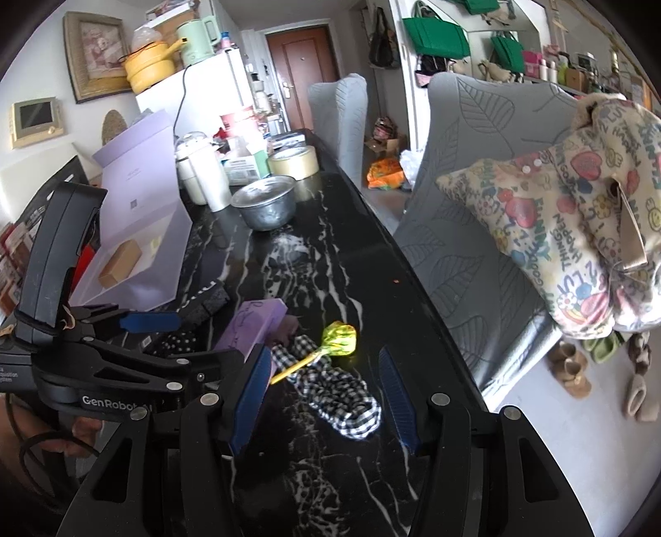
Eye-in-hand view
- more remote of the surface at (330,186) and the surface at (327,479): the surface at (330,186)
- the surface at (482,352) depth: 29.4 cm
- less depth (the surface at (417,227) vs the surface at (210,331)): the surface at (210,331)
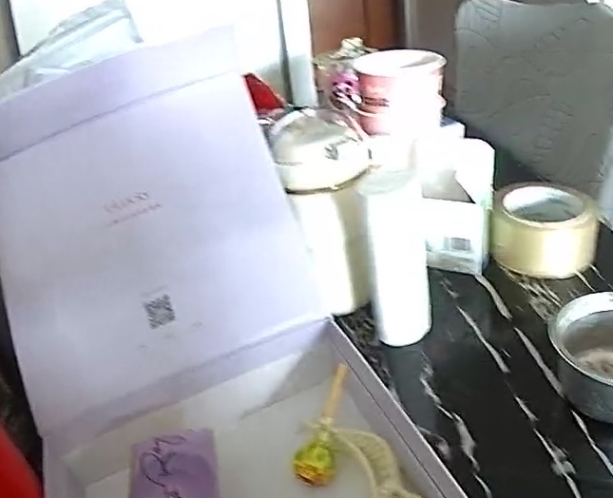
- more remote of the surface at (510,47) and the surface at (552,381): the surface at (510,47)
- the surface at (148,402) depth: 37.9 cm
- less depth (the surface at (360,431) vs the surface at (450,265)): the surface at (360,431)
